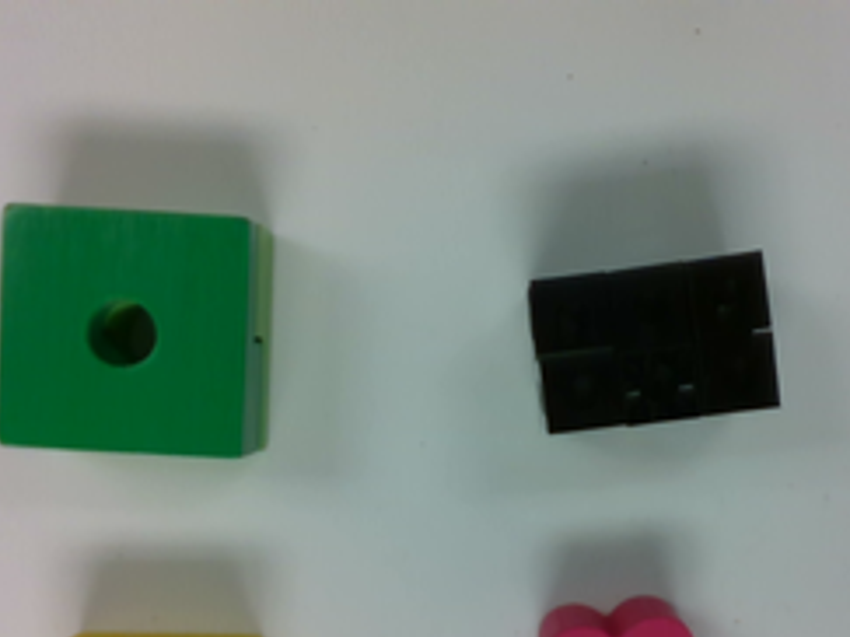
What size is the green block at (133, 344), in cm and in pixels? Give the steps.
True span ≈ 5.8 cm
Endpoints: (129, 449), (139, 211)
Span in pixels = √((139 - 129)² + (449 - 211)²) = 238 px
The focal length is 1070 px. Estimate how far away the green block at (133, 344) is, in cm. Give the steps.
Distance from the camera = focal length · true span / span in pixels = 1070 · 5.8 / 238 = 26.1 cm
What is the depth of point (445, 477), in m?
0.298
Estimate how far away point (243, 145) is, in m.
0.292
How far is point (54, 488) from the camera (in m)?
0.296
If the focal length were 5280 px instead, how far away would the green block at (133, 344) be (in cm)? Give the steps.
Distance from the camera = focal length · true span / span in pixels = 5280 · 5.8 / 238 = 128.7 cm
